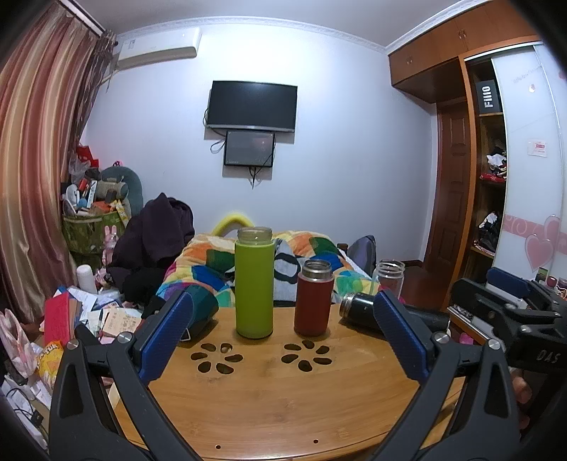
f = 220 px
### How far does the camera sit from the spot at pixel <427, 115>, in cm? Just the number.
196.0

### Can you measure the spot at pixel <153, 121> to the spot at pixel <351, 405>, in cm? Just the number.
216.0

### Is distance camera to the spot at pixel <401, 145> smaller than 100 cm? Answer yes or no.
No

